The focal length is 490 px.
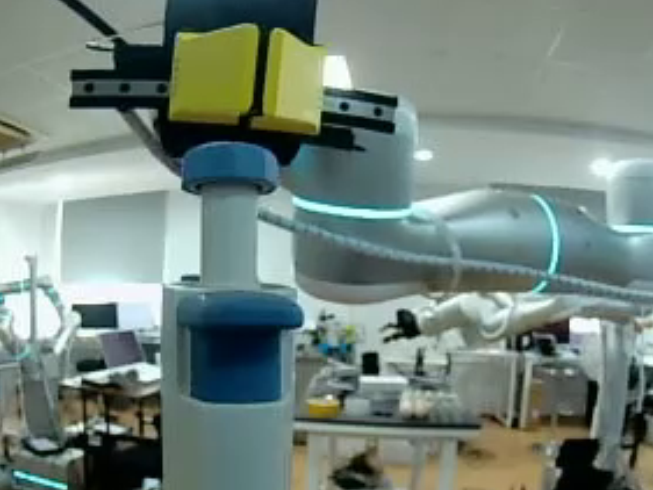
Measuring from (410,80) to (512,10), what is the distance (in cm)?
104.4

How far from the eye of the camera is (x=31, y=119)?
3293mm

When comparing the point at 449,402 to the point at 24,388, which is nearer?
the point at 449,402

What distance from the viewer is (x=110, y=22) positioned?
7.340 feet

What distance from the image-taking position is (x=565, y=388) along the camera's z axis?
14.628 ft

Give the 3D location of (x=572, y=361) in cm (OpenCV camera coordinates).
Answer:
(223.2, 90.6, 392.3)

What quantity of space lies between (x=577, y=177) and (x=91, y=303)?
578.9 centimetres

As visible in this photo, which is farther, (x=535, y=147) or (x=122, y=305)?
(x=122, y=305)

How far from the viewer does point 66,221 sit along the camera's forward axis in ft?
18.95

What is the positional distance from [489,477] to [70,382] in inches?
110.20

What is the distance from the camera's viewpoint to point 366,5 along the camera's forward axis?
2332 mm

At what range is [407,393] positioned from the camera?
1.85 m

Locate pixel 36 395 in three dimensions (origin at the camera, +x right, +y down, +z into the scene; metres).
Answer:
(-1.689, 0.858, 2.430)

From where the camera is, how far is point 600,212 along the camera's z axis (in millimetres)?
5112

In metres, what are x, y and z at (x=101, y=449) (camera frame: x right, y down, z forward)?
(-1.137, 1.039, 2.177)

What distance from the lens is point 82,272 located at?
5669 mm

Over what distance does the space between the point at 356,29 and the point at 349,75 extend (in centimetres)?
58.4

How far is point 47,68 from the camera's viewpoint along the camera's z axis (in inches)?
101.66

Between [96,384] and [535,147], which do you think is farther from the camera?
[535,147]

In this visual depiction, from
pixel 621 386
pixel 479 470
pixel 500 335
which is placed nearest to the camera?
pixel 500 335

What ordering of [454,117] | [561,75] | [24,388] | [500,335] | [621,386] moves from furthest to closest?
[454,117] → [561,75] → [24,388] → [621,386] → [500,335]

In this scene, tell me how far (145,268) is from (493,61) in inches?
175.21

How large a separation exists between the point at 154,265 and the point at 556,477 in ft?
15.74
